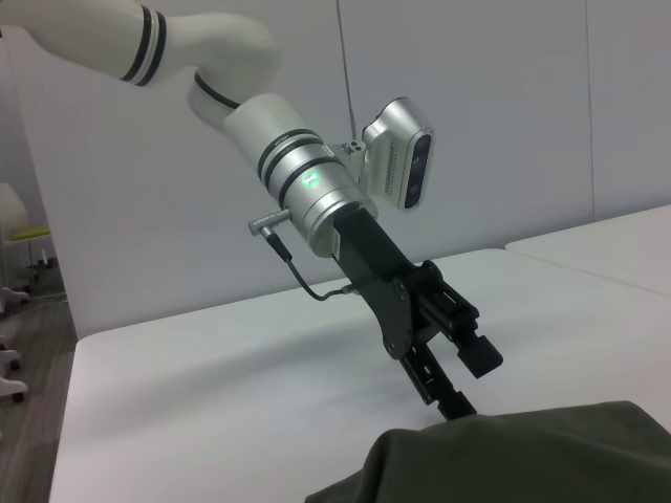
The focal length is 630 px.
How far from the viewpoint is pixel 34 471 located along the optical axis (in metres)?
1.950

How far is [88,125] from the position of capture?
747 millimetres

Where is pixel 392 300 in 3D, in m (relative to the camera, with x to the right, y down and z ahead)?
(0.036, 0.033, 0.446)

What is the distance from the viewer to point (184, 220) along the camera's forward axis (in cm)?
80.8

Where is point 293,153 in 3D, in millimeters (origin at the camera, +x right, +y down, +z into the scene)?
(-39, -80, 509)

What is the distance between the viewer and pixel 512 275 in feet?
2.647

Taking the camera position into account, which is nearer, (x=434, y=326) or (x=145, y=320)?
(x=434, y=326)

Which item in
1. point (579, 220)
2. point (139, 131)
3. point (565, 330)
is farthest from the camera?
point (579, 220)

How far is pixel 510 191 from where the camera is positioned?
3.184 ft

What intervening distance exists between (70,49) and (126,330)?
1.391 ft

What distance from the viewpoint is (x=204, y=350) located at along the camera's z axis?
0.684m

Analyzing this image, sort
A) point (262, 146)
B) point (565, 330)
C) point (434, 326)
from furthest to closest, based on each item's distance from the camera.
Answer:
point (565, 330) → point (262, 146) → point (434, 326)

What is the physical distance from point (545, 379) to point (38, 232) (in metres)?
4.217

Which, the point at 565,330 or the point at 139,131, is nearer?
the point at 565,330

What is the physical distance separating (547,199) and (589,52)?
0.227 m

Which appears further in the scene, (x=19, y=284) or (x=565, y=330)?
(x=19, y=284)

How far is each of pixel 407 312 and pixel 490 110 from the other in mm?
580

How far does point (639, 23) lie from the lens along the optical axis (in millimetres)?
985

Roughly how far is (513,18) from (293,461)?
72.3 cm

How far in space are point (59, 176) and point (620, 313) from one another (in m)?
0.634

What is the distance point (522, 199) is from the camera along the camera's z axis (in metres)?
0.982

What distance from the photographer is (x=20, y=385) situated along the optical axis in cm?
244.1

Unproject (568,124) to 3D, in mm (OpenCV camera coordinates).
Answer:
(348, -198, 981)
